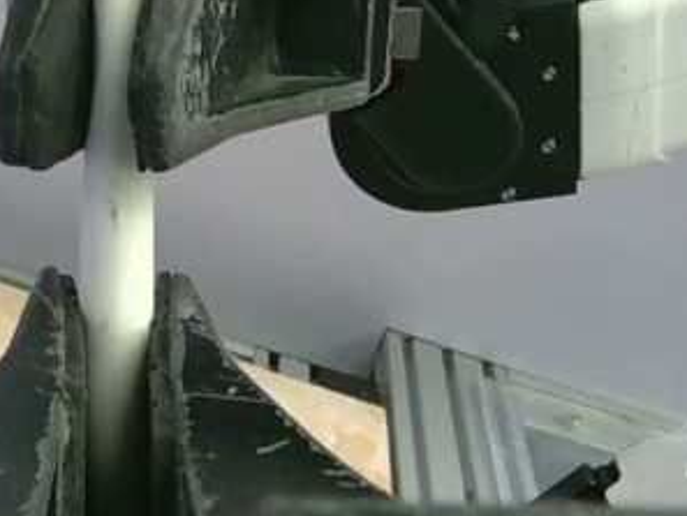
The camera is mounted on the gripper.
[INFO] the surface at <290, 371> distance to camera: 72 centimeters.
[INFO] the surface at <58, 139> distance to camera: 11 centimeters.
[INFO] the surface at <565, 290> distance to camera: 74 centimeters.
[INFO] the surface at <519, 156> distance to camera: 28 centimeters.
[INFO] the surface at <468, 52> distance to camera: 25 centimeters.
